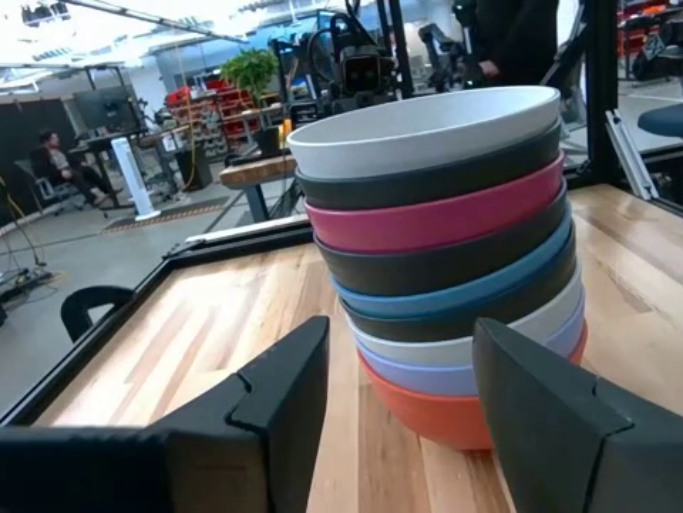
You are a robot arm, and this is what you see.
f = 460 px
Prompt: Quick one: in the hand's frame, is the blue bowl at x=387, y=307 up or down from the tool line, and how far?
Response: down by 5.0cm

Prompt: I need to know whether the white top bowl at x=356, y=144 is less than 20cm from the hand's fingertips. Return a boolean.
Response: true

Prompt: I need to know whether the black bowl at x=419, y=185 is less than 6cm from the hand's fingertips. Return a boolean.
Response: false

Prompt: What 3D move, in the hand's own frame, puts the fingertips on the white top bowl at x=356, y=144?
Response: left by 1.5cm, up by 3.4cm and forward by 11.0cm

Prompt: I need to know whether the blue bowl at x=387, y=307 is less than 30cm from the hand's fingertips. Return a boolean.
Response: true

